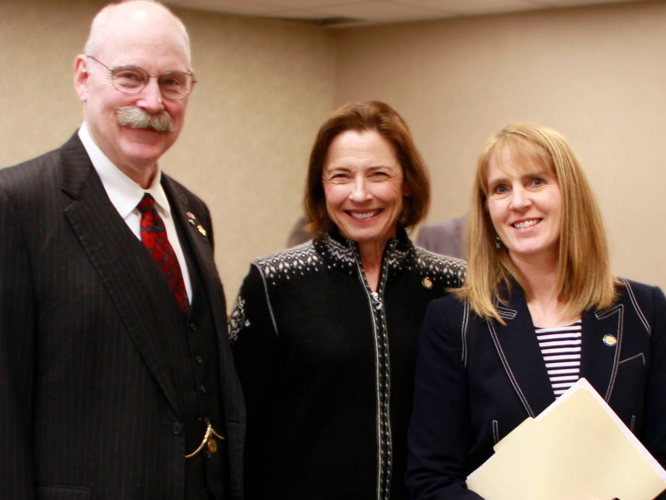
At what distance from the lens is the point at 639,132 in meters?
5.89

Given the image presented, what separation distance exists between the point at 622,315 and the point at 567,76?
474cm

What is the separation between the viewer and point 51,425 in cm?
153

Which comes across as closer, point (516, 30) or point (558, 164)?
point (558, 164)

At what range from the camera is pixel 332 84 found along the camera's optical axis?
7.56 m

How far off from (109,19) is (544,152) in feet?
2.75

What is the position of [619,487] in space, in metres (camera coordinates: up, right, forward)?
(-0.42, 0.51, 1.63)

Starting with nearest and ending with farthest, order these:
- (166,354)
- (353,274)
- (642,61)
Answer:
(166,354), (353,274), (642,61)

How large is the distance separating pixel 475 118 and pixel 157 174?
5167 mm

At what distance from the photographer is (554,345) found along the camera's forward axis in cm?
174

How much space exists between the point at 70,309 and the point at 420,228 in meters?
3.70

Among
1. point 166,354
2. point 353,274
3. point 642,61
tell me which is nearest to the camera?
point 166,354

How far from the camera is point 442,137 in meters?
6.93

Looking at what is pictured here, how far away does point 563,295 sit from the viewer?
1.78 meters

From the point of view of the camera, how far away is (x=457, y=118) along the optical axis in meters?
6.83

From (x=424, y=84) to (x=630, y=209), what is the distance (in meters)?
1.92

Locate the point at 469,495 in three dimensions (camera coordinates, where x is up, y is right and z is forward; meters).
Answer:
(-0.45, 0.25, 1.67)

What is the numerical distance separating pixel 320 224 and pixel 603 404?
2.44ft

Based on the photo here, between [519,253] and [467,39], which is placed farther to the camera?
[467,39]

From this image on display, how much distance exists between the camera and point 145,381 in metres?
1.59

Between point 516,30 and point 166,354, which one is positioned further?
point 516,30

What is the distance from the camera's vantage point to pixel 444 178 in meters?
6.93

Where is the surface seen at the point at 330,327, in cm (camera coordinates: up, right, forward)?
(-16, -1, 188)
